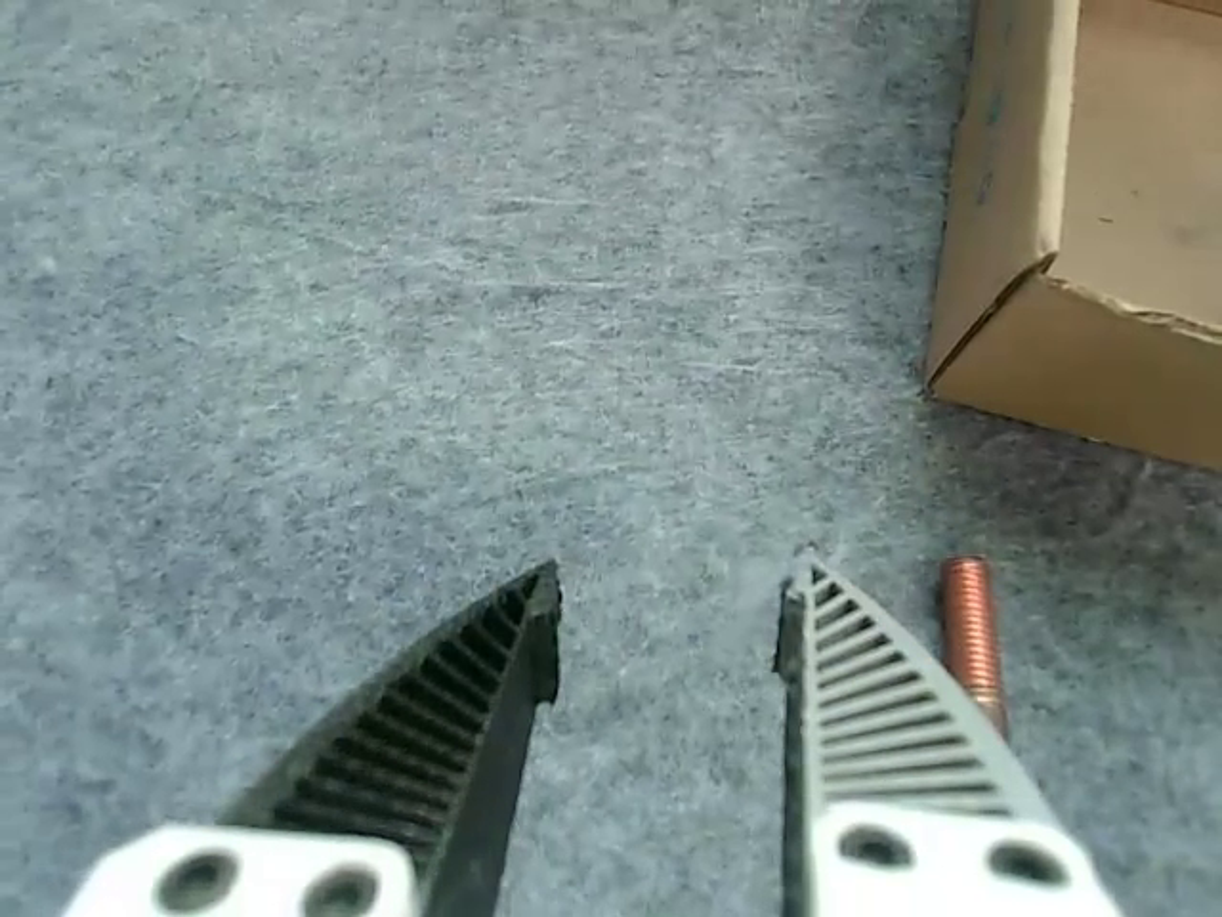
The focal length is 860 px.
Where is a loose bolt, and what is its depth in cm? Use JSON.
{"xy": [972, 633], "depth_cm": 16.8}
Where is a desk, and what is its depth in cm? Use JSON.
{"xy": [384, 287], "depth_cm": 20.3}
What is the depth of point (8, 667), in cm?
16.3
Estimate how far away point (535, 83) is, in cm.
23.2
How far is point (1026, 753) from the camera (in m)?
0.17
